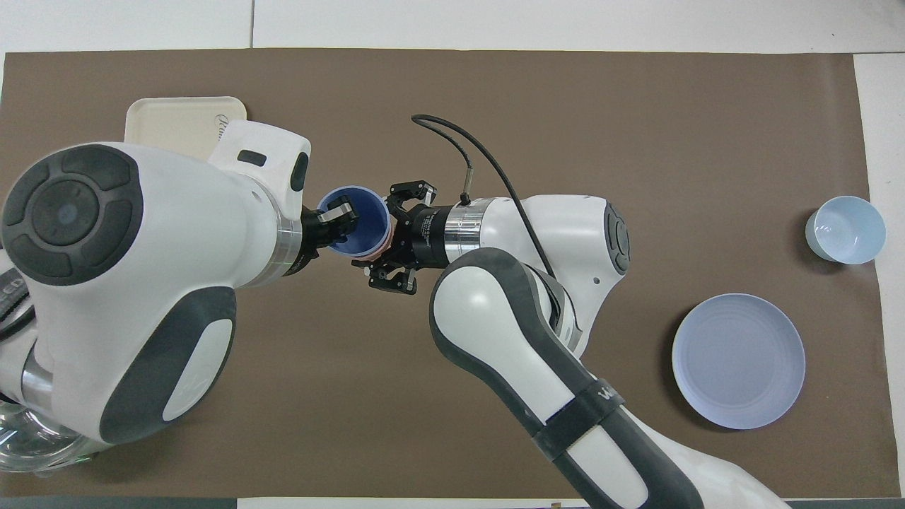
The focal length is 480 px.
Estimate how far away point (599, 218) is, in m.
0.429
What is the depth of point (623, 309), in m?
0.848
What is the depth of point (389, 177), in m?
0.877
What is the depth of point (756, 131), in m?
0.883
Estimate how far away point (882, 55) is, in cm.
90.2
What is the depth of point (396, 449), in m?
0.816
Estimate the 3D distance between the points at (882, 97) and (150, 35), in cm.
136.6
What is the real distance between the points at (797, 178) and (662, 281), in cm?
31.6
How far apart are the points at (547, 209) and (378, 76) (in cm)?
57.0
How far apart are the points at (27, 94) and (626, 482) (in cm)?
115.4
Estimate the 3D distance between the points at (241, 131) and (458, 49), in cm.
62.8
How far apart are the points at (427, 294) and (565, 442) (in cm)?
53.7
